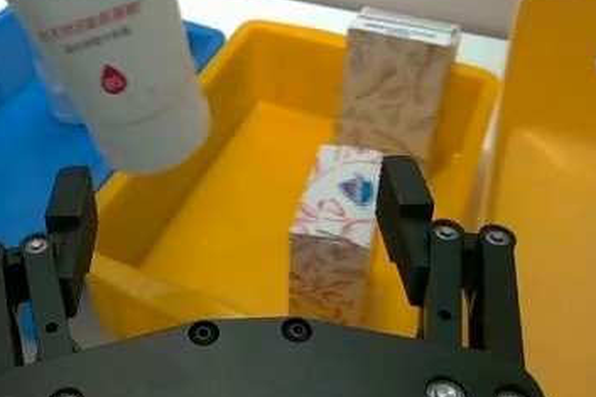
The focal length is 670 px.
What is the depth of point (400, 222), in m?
0.16
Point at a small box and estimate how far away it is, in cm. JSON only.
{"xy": [400, 58], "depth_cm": 36.0}
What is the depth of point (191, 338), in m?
0.12
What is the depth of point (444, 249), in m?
0.15
